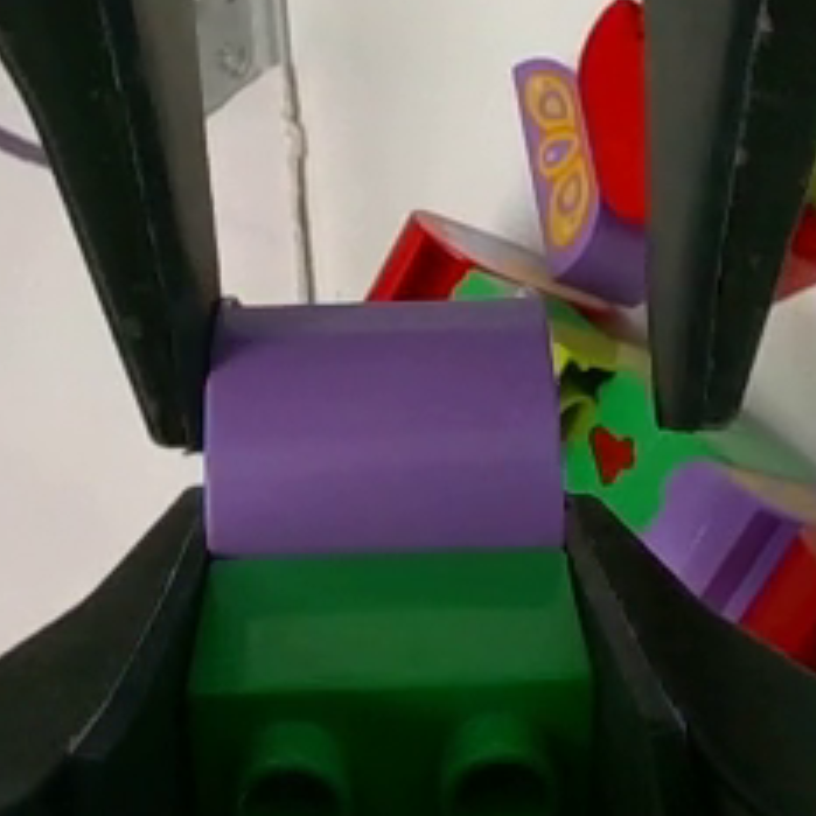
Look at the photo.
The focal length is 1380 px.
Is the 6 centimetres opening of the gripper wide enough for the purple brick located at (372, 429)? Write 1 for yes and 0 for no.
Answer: 1
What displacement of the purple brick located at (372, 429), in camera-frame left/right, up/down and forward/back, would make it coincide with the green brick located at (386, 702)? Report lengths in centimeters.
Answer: 0.2 centimetres to the right, 1.9 centimetres down, 1.9 centimetres back.
